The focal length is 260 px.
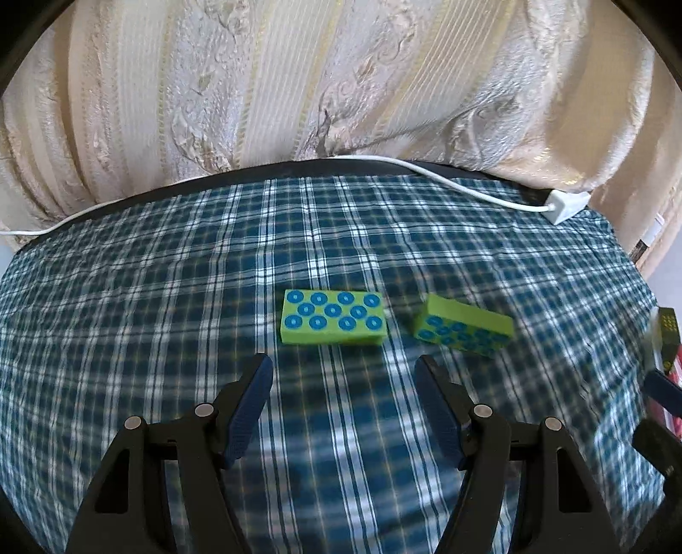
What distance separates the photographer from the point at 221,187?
0.900 feet

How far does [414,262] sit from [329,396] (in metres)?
0.126

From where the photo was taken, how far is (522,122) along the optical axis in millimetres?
207

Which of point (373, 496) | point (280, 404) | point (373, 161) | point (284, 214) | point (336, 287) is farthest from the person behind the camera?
point (373, 161)

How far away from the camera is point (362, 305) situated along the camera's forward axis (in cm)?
16.1

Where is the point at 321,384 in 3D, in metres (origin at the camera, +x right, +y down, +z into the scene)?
(-0.011, 0.056, 0.142)

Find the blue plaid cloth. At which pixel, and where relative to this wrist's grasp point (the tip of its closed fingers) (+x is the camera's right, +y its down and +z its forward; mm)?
(171, 298), offset (-131, -25, 42)

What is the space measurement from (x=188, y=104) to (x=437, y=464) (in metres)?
0.389

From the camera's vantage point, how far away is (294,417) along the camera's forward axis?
0.423ft

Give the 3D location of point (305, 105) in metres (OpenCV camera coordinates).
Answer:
(-0.039, -0.203, 0.239)

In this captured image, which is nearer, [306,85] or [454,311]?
[454,311]

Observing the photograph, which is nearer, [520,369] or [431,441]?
[431,441]

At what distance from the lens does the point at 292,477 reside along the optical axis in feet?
0.351

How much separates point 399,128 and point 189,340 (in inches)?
12.24

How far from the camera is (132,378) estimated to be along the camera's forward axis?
5.07 inches

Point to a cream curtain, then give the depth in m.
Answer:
(299,85), 0.220 m

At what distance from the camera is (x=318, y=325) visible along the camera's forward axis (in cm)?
14.9

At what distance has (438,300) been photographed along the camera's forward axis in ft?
0.489

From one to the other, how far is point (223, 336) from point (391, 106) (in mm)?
289
